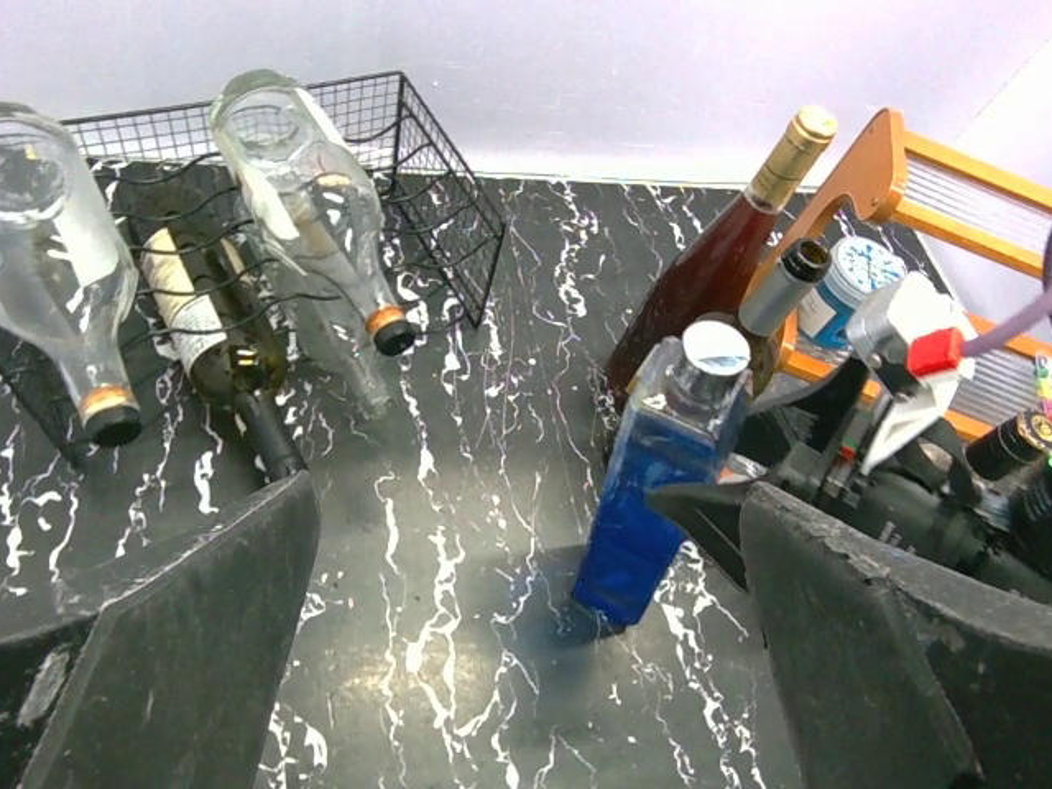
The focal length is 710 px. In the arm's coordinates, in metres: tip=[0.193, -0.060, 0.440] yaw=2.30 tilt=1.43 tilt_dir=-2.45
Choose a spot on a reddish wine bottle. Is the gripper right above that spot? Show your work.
Reddish wine bottle: pixel (707, 280)
Where the gripper would land: (371, 730)
Error right in the image ≈ 0.211 m
Error up in the image ≈ 0.311 m
Image right, in the arm's axes = (cos(yaw), sin(yaw)) = (cos(2.30), sin(2.30)) = (-0.666, 0.746)
Image up, in the arm's axes = (-sin(yaw), cos(yaw)) = (-0.746, -0.666)
Move = error right × image right + error up × image up = 0.211 × (-0.666, 0.746) + 0.311 × (-0.746, -0.666) = (-0.373, -0.050) m
Target = tip + move = (0.193, -0.060) + (-0.373, -0.050) = (-0.180, -0.110) m
Length of the move = √((-0.373)² + (-0.050)²) = 0.376 m
Lined up (within 0.02 m)? 0.376 ≥ 0.02, so no
